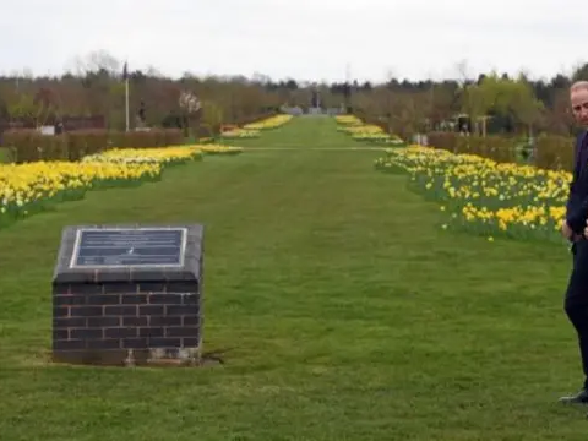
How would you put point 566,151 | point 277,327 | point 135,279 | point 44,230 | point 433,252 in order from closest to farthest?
point 135,279, point 277,327, point 433,252, point 44,230, point 566,151

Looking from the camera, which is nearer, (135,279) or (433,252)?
(135,279)

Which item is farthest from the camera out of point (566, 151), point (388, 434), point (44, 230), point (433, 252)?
point (566, 151)

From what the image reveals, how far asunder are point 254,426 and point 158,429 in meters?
0.48

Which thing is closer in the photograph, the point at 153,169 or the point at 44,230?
the point at 44,230

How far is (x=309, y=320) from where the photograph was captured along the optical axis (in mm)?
10469

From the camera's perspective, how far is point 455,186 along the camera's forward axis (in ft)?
82.3

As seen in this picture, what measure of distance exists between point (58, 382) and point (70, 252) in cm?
90

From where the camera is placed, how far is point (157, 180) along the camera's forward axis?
3162 centimetres

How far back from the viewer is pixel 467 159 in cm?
3674

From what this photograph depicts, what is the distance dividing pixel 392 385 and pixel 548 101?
236ft

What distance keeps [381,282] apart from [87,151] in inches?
1203

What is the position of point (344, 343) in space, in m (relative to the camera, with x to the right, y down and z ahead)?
(0.36, 0.86, 9.35)

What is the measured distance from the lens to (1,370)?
27.6ft

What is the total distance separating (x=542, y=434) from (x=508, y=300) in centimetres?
500

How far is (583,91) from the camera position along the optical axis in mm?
6972

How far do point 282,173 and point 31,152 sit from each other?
23.3 feet

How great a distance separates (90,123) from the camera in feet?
218

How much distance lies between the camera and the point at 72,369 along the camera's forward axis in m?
8.33

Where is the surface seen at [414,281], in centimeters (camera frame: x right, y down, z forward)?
(116, 58, 1286)

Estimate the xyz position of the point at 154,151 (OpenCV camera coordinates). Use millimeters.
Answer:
(-4710, -2345, 45474)

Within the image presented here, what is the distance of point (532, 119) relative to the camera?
61.7 metres

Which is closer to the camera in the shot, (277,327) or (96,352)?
(96,352)
